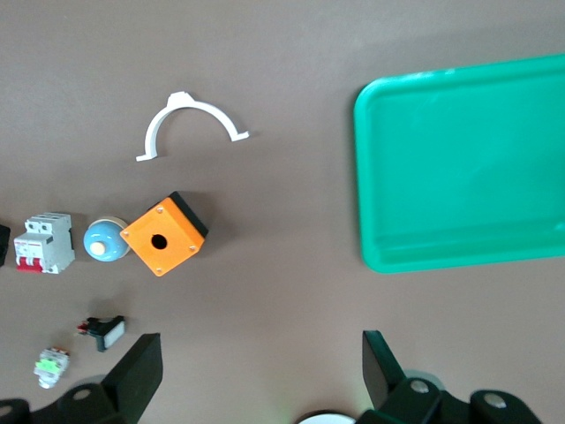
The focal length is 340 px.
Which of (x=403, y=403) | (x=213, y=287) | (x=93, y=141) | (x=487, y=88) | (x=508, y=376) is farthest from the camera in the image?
(x=508, y=376)

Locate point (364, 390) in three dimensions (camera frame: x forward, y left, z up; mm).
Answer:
(600, -141, -314)

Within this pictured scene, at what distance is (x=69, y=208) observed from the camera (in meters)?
0.493

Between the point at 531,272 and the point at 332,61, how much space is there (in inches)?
17.03

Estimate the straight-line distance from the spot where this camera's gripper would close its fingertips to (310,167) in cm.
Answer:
33.0

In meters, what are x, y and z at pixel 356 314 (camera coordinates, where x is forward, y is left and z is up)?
(0.547, -0.115, -0.163)

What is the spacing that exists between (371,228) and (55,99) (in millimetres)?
455

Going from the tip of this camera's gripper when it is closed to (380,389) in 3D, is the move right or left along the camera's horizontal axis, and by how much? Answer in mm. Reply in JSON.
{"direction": "right", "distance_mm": 45}

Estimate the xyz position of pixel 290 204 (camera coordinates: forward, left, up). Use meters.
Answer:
(0.486, -0.008, 0.013)

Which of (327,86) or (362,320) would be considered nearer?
(327,86)

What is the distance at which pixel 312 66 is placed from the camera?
0.424 meters

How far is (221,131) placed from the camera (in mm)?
452

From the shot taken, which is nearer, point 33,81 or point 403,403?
point 403,403

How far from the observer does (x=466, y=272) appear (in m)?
0.518

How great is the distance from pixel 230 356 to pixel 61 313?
0.942 ft

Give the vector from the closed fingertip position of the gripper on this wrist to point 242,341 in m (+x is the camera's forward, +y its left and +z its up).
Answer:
(0.404, 0.060, -0.154)

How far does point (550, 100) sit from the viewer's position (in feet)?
1.413

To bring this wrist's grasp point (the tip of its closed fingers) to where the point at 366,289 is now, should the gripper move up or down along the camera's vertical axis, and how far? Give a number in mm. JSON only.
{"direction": "down", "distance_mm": 58}

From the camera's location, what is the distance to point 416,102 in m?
0.435

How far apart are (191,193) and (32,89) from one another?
23.9cm

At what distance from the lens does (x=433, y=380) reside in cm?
59.0

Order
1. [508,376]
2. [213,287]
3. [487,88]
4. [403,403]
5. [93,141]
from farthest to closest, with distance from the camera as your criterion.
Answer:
[508,376]
[213,287]
[93,141]
[487,88]
[403,403]

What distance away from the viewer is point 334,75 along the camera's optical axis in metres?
0.427

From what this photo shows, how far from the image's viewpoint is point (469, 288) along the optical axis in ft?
1.728

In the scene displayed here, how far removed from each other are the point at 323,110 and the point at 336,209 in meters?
0.137

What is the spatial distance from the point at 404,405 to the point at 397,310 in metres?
0.482

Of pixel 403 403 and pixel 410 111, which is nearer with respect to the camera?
pixel 403 403
